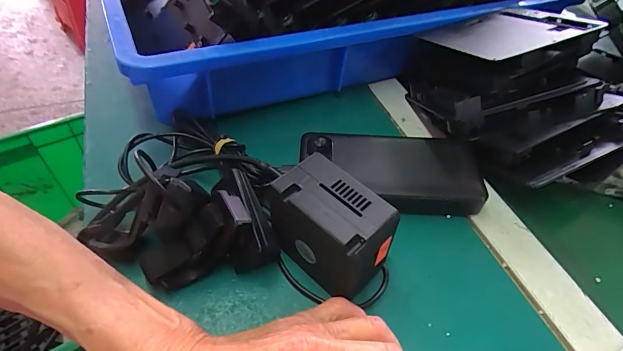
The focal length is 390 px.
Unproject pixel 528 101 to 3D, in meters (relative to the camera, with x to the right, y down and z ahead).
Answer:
(0.194, -0.066, 0.346)

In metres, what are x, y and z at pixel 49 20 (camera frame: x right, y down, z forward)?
(-1.419, -0.836, 2.103)

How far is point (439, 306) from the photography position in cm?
27.4

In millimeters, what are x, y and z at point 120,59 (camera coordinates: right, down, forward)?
(-150, -91, 305)

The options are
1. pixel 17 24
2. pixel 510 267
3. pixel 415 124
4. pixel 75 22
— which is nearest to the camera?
pixel 510 267

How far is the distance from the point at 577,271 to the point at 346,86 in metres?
0.298

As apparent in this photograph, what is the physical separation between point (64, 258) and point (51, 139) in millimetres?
952

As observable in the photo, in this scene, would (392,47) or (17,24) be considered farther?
(17,24)

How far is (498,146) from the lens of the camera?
1.116 ft

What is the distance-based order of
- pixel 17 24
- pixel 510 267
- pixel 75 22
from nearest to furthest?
pixel 510 267, pixel 75 22, pixel 17 24

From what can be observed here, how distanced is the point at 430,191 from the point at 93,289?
24.4 centimetres

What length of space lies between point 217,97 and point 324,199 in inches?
7.01

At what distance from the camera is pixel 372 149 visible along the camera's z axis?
348 millimetres

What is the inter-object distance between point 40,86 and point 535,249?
207.4cm

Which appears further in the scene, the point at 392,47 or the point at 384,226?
the point at 392,47

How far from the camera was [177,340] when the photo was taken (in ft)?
0.708

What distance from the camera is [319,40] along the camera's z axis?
0.355 m

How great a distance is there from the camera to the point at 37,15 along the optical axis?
217.3 centimetres

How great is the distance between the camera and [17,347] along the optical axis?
2.812ft

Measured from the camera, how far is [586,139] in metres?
0.334

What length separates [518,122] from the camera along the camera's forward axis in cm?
34.7

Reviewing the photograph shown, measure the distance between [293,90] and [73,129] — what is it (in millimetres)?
856

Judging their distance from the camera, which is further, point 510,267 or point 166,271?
point 510,267
